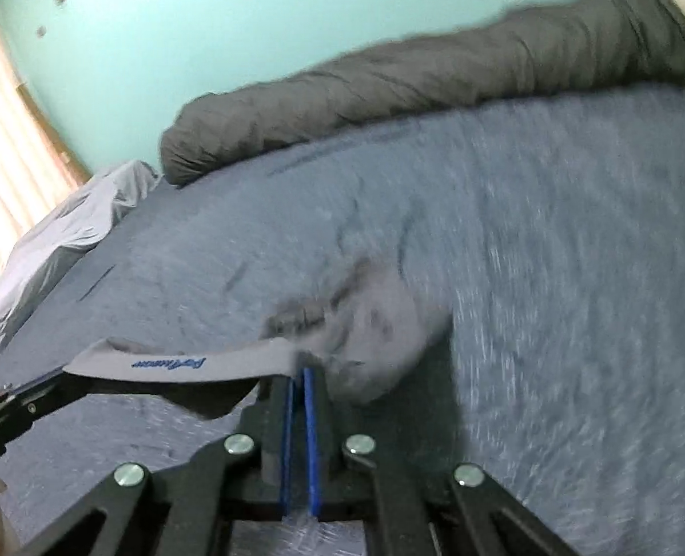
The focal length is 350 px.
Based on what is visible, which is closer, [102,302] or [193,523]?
[193,523]

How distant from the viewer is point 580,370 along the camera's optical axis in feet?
0.801

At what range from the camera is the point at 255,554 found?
220mm

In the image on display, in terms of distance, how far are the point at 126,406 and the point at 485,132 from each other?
0.786 meters

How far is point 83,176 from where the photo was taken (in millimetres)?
1443

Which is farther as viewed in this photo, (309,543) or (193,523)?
(309,543)

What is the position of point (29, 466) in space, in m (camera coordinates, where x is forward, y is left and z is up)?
(0.348, 0.508, -0.316)

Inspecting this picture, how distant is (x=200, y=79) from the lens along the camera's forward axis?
3.507 feet

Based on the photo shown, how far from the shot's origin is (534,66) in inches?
23.74

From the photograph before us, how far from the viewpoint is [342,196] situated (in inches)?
24.58

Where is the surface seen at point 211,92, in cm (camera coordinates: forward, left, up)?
(104.7, 43.3, 64.9)

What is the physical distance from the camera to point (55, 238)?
977 mm

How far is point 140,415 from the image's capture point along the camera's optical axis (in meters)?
0.386

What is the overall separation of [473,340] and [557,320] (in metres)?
0.087

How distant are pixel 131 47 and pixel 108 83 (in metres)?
0.224

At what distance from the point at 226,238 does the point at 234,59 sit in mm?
769

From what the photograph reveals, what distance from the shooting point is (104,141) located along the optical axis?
132.0 centimetres

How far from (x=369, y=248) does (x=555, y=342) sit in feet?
0.904

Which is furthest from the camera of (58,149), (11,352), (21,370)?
(58,149)

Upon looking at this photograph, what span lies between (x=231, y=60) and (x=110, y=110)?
0.678 meters

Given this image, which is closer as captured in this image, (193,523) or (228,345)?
(193,523)

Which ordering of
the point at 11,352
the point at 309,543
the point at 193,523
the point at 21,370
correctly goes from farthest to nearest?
1. the point at 11,352
2. the point at 21,370
3. the point at 309,543
4. the point at 193,523

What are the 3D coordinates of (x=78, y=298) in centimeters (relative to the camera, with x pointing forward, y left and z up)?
(71.1, 66.2, -4.7)
